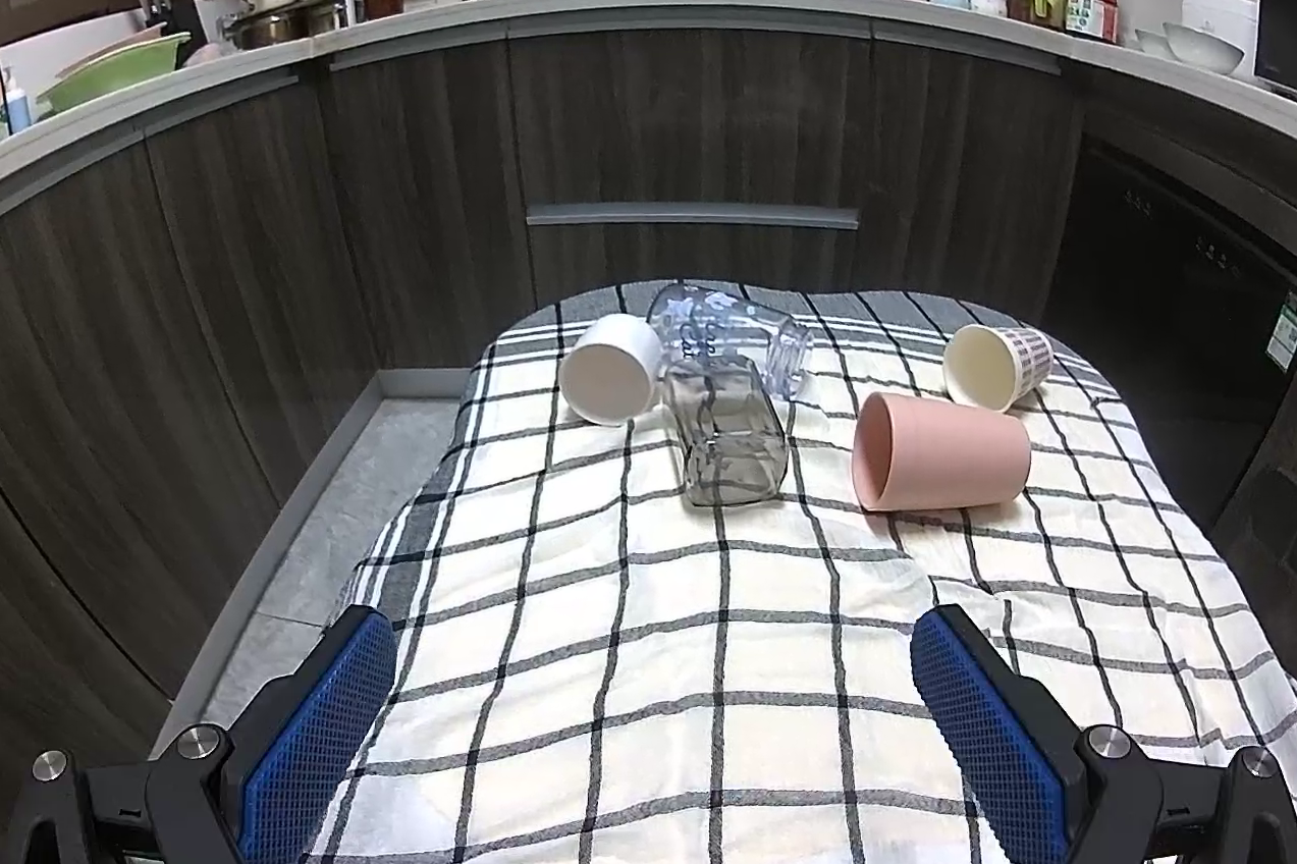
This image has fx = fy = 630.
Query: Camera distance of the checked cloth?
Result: 11.0 inches.
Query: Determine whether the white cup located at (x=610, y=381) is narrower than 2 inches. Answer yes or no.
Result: no
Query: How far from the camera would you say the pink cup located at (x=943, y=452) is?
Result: Maybe 13.9 inches.
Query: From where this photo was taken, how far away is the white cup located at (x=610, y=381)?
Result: It's 17.6 inches away.
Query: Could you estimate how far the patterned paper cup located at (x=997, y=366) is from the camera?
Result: The camera is 17.4 inches from the patterned paper cup located at (x=997, y=366).
